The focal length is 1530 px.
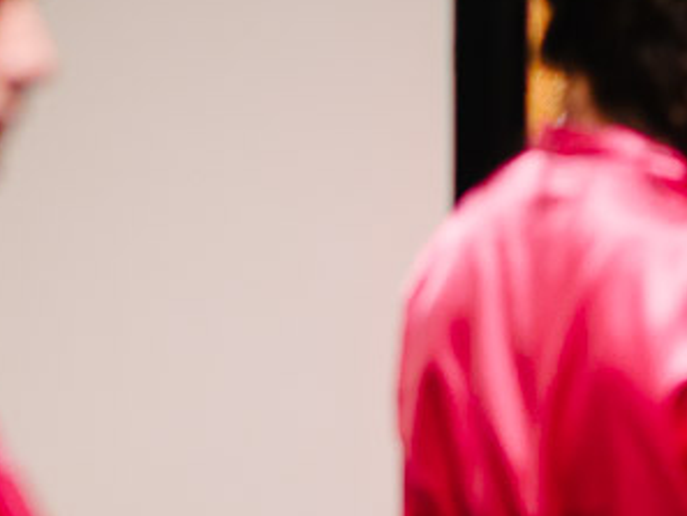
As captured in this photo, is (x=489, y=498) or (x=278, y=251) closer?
(x=489, y=498)

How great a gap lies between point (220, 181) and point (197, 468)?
0.67 feet

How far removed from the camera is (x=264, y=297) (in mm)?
1102

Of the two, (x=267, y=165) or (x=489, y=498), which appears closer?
(x=489, y=498)

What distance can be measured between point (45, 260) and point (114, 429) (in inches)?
5.0

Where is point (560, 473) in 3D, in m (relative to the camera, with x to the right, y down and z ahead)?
(0.12, 0.12, 0.87)

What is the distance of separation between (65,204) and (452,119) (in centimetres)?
27

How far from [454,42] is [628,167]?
9.5 inches

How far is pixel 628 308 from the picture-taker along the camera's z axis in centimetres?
84

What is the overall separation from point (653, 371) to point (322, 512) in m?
0.35

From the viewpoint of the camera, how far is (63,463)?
3.59 ft

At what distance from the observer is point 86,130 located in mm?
1091

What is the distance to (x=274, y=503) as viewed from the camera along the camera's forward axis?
1.11 m

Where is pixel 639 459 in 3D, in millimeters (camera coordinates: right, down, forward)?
(166, 113, 846)

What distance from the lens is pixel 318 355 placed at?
1.10m

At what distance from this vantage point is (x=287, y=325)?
1102 mm

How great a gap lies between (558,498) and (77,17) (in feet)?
1.56

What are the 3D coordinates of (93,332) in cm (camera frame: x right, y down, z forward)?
(-17, 5, 110)

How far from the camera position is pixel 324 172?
110 cm

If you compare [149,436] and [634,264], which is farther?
[149,436]

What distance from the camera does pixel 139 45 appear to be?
109 centimetres
